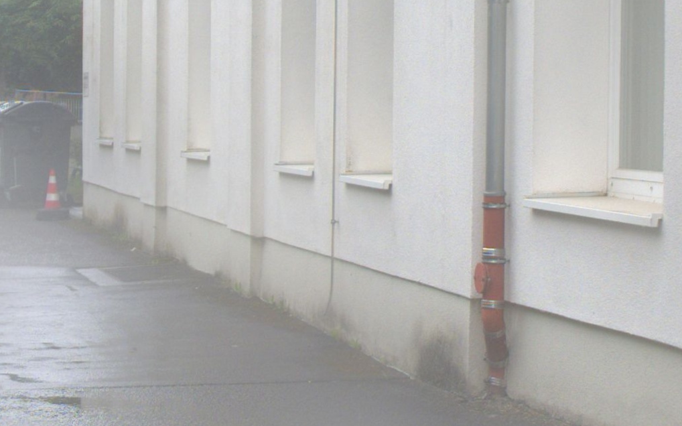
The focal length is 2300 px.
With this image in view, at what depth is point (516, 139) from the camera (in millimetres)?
11839

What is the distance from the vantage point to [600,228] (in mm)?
10762

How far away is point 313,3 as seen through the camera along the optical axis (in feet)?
54.6

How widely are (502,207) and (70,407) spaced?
8.12 feet

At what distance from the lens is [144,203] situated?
24236 millimetres

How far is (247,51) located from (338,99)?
317cm

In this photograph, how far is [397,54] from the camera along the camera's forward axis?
14.7 meters

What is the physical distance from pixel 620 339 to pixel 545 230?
111 cm

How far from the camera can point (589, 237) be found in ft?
35.8

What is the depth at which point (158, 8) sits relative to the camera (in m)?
24.2

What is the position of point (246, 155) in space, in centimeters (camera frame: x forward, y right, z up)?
(1858, -77, 47)

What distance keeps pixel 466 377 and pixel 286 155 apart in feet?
16.0

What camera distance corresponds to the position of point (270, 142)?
677 inches

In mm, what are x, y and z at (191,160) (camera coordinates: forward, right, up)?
(21329, -1390, 486)

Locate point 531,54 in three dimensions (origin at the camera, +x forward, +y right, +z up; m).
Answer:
(11.82, 0.98, 0.81)

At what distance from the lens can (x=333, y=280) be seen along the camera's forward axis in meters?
15.6

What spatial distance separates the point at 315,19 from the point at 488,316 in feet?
16.4

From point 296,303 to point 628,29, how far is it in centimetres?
567
